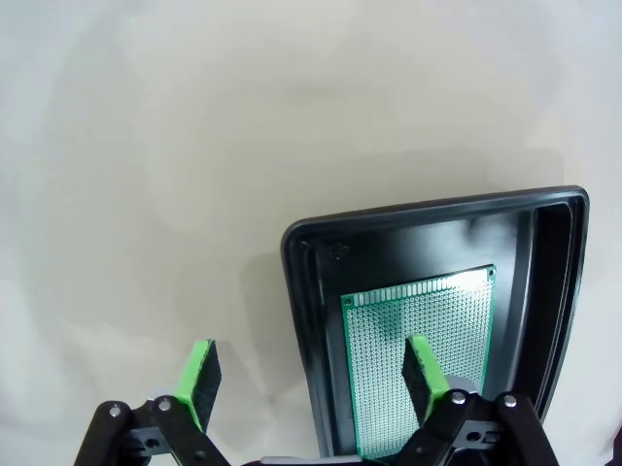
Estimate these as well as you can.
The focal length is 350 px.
(1) Is the separation between the green BCB located at x=418, y=316 and the camera under 10 in?
(1) No
(2) Yes
Solution: (2)
(2) Is the separation between the point at x=166, y=378 and the camera under 3 in?
(1) Yes
(2) No
Solution: (2)
(3) Is the separation between the point at x=377, y=119 and the camera under 3 in?
(1) No
(2) Yes
Solution: (1)
(4) Is the separation between the point at x=84, y=159 and the camera under 2 in?
(1) Yes
(2) No
Solution: (2)
